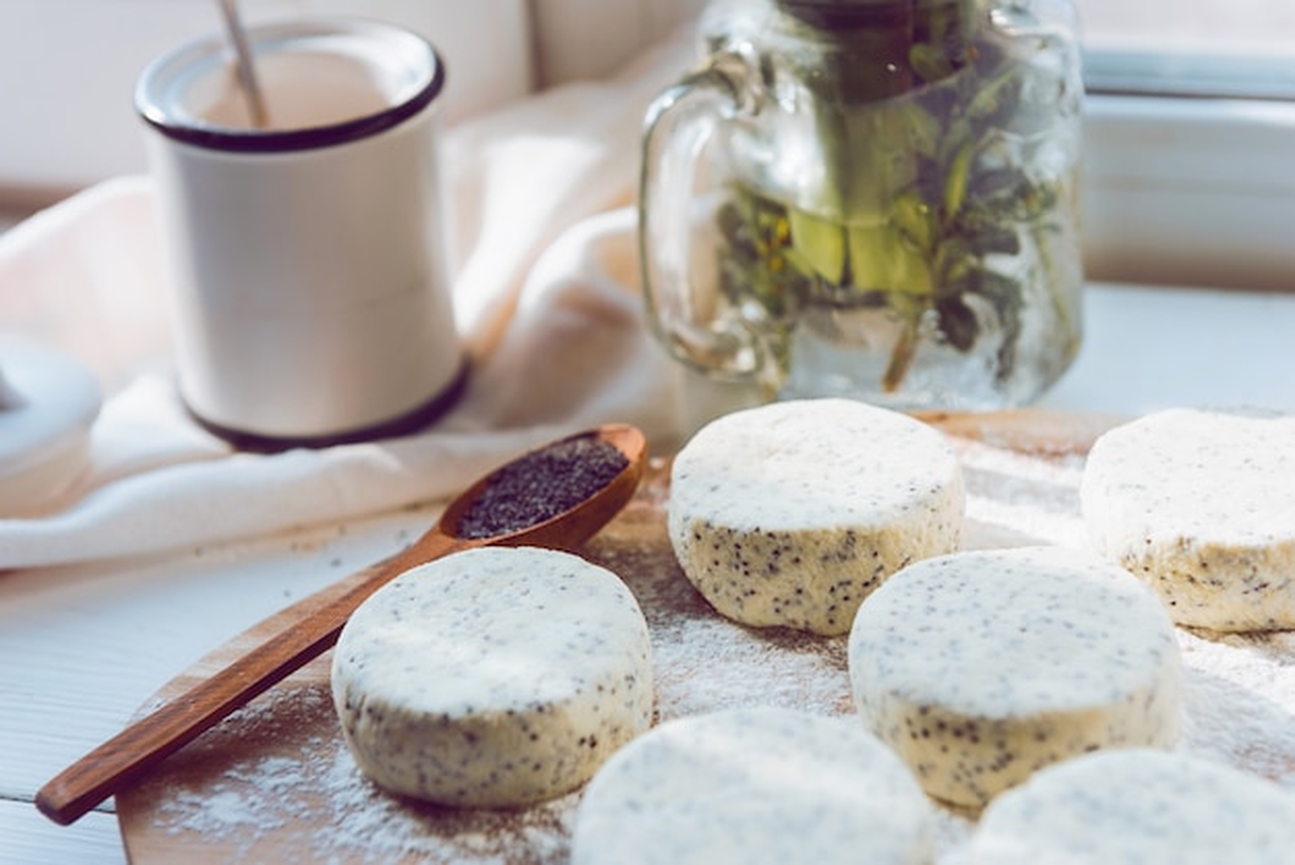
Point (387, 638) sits 58.6cm from the camera.
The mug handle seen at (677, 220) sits 70.4cm from the camera.
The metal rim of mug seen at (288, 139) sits 66.5cm from the camera.
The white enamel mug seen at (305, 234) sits 68.1cm from the camera.
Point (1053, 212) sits 68.2cm from the camera.
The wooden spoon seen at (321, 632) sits 61.7cm from the camera.
